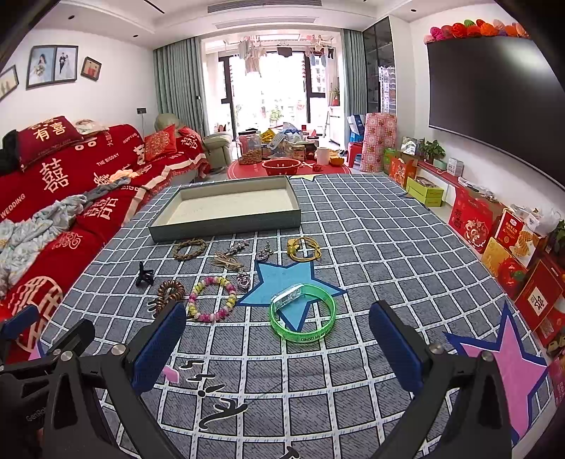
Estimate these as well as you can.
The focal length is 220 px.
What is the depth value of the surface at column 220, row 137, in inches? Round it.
98 inches.
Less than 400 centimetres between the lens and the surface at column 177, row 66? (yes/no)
Yes.
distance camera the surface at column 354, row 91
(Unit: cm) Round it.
270 centimetres.
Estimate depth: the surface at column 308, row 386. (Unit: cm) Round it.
16 centimetres.
